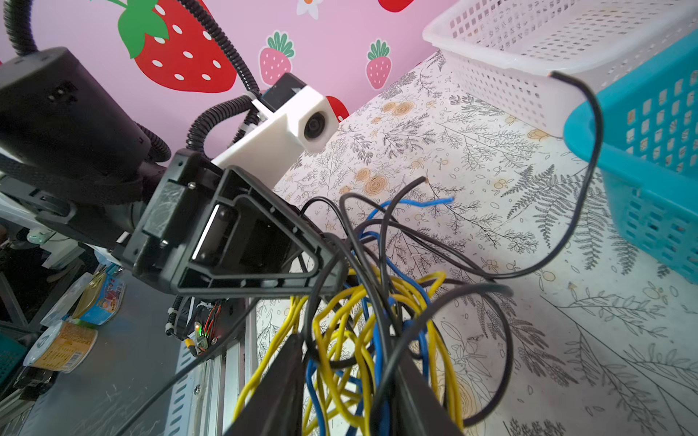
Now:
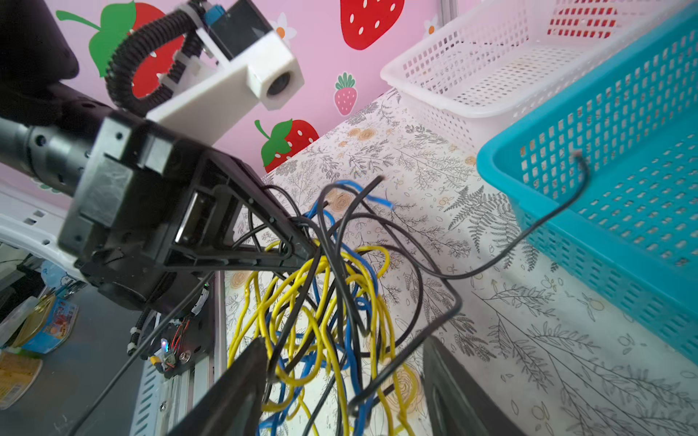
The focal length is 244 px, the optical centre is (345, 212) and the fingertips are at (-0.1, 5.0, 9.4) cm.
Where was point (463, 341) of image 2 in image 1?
[530, 357]
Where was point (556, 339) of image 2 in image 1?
[669, 369]
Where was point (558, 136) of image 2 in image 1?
[687, 94]
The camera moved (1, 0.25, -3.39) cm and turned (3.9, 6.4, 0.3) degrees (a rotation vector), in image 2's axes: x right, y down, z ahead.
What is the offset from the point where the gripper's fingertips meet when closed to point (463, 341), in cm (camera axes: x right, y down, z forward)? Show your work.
Same point in image 1: (530, 357)
Lens distortion: small
With the camera's turn undone = (530, 357) rotated by (-3.9, -6.4, -0.3) degrees = (498, 367)
Parallax in x = 498 − 463 = 35 px
Pixels from centre = 498 − 345 = 153 px
Depth = (focal length × move right − pixels from centre × move ahead) ÷ parallax = (244 × 1 − 153 × (-3.39)) ÷ 35 = (244 − (-518.67)) ÷ 35 = 762.67 ÷ 35 = 21.8 cm
Right of the camera ≈ 10.6 cm
Down from the camera ≈ 10.8 cm
Offset = (right, down, depth) − fingertips = (10.6, 10.8, 21.8) − (-0.1, 5.0, 9.4) = (10.7, 5.8, 12.4) cm
Between the fingers? no
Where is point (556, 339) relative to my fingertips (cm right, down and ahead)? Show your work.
Same point in image 1: (669, 369)
Lens distortion: small
With the camera's turn undone = (669, 369) rotated by (-3.9, -6.4, -0.3) degrees = (615, 370)
Parallax in x = 615 − 556 = 59 px
Pixels from centre = 615 − 345 = 270 px
Depth = (focal length × move right − pixels from centre × move ahead) ÷ parallax = (244 × 1 − 270 × (-3.39)) ÷ 59 = (244 − (-915.3)) ÷ 59 = 1159.3 ÷ 59 = 19.6 cm
Right of the camera ≈ 17.0 cm
Down from the camera ≈ 9.7 cm
Offset = (right, down, depth) − fingertips = (17.0, 9.7, 19.6) − (-0.1, 5.0, 9.4) = (17.1, 4.7, 10.2) cm
Between the fingers? no
